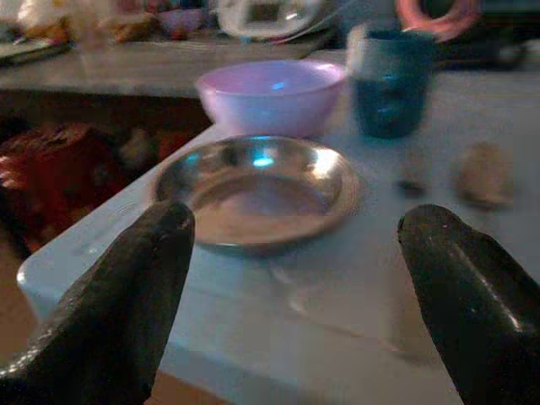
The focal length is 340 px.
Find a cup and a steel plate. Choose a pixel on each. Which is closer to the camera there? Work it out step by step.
Cup: at (389, 80), depth ≈ 29.6 cm
Steel plate: at (257, 191), depth ≈ 25.8 cm
Compare the depths: 25.8 < 29.6
Answer: steel plate
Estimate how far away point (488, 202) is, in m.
0.230
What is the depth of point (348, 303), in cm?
17.1
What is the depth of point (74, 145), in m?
0.990
